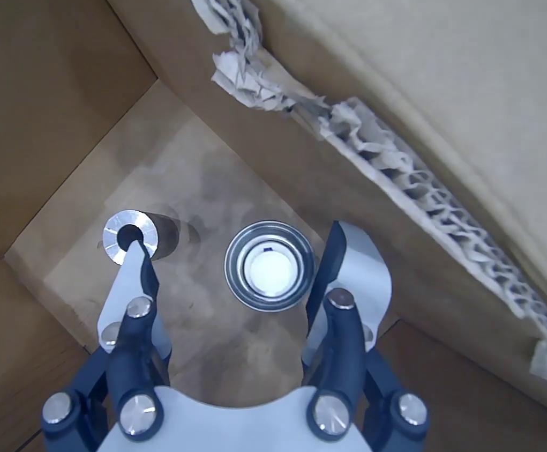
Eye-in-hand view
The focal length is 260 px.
The point at (177, 143): less than 20 in from camera? Write 1 for yes and 0 for no. -> 1
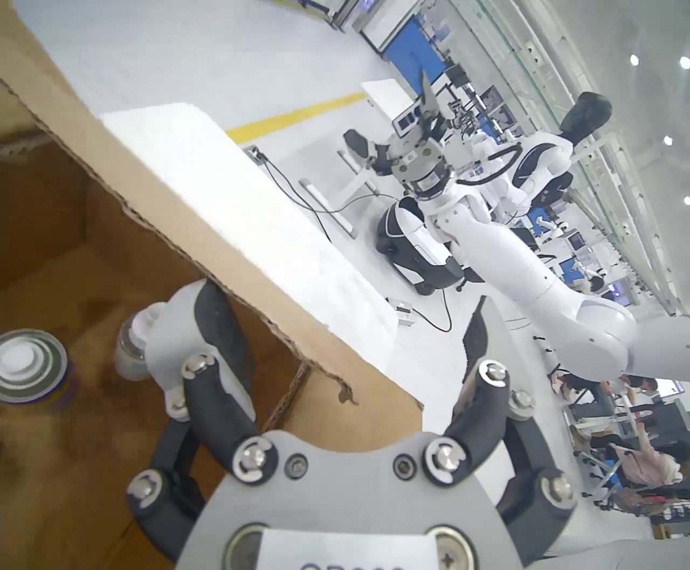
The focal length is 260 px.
The point at (339, 36): less than 88 in from camera? Write 1 for yes and 0 for no. -> 0
